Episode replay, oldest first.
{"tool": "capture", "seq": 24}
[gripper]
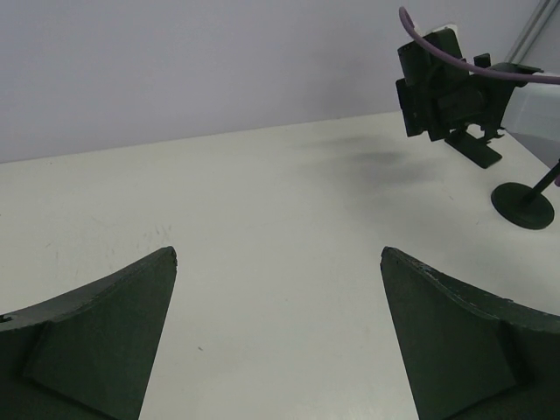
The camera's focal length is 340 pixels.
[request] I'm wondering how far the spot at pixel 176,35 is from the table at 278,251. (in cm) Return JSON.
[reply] {"estimate_cm": 38.7}
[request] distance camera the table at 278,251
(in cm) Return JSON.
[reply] {"estimate_cm": 54.5}
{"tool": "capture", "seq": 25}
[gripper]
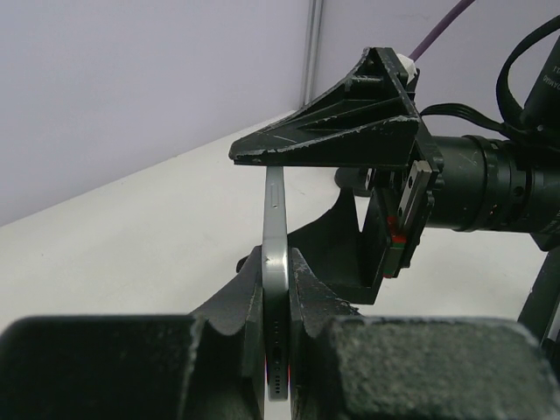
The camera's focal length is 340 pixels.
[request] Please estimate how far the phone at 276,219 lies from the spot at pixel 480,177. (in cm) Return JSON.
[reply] {"estimate_cm": 12.7}
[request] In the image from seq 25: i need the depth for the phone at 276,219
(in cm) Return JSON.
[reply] {"estimate_cm": 12.4}
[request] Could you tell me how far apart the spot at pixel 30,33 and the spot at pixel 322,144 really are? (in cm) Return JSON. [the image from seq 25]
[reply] {"estimate_cm": 54.9}
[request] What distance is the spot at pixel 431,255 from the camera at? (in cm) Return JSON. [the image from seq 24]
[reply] {"estimate_cm": 56.0}
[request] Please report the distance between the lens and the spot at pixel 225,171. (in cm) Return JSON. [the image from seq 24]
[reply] {"estimate_cm": 65.0}
